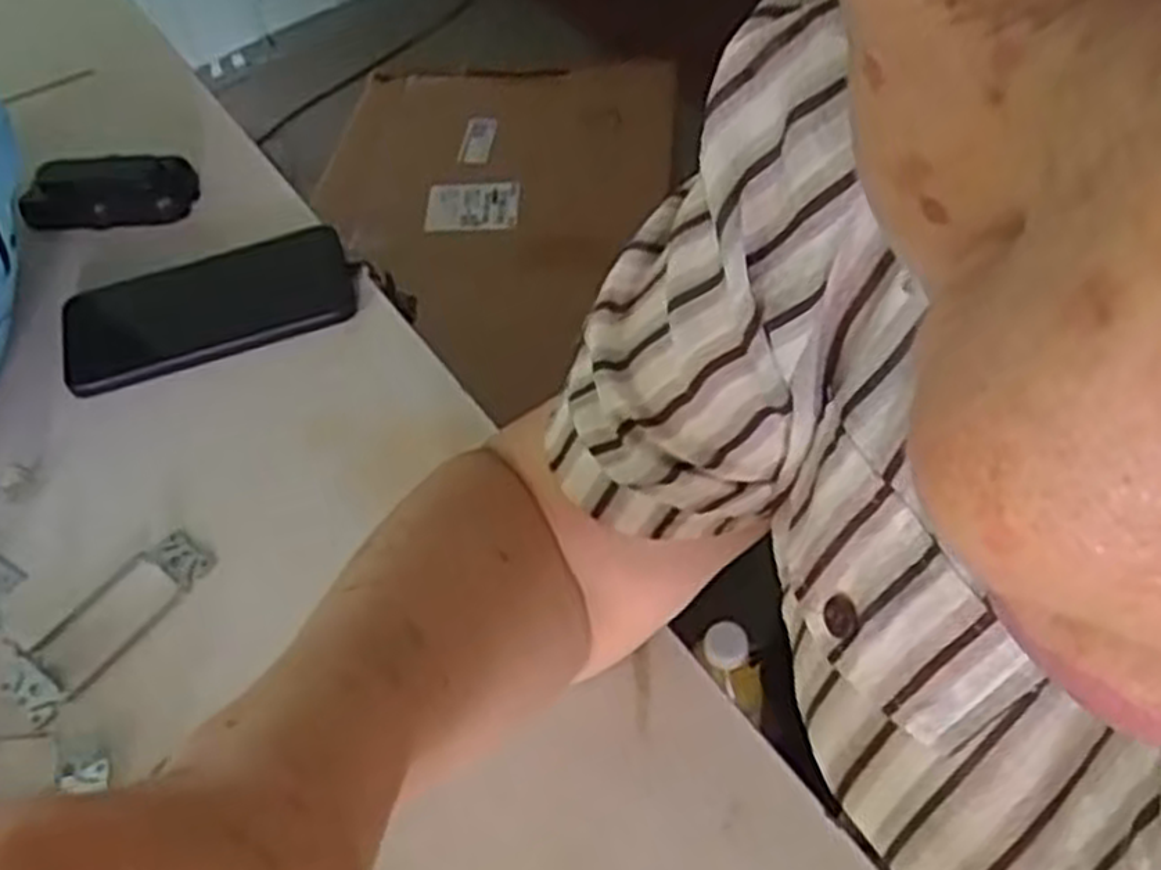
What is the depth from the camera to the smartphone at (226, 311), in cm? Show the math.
Edges: (62, 353), (353, 270)
True size across the line of sight ~ 17.8 cm
Apparent size = sqrt((353 - 62)**2 + (353 - 270)**2) = 303 px
Focal length ~ 1060 px
Depth = focal length * true size / apparent size = 1060 * 17.8 / 303 = 62.3 cm
